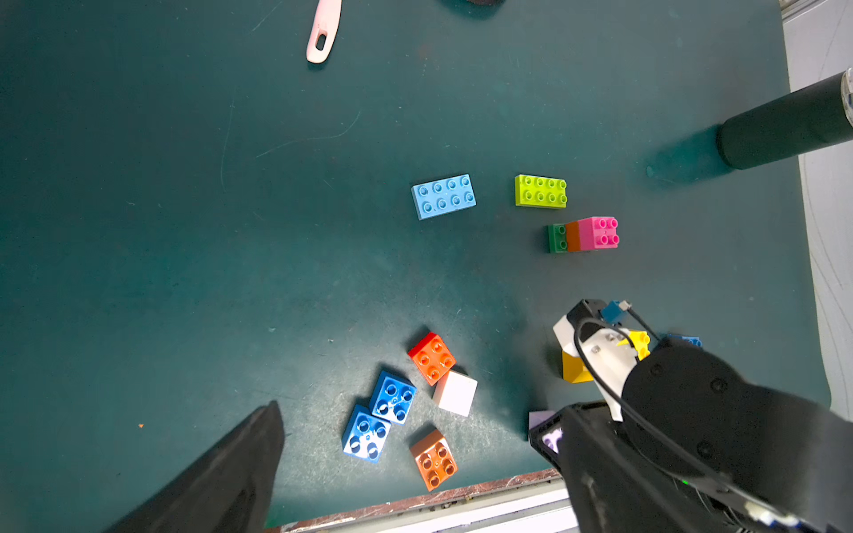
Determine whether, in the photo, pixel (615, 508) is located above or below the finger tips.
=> below
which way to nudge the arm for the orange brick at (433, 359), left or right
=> right
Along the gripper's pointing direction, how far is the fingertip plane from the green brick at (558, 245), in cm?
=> 24.2
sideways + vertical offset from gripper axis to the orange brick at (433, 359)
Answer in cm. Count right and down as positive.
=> +1.1, +11.3
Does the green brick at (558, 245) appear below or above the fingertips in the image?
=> above
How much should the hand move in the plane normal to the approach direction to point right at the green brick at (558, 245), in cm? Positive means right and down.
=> +15.3, +5.0
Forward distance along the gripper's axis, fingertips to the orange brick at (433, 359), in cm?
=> 14.3
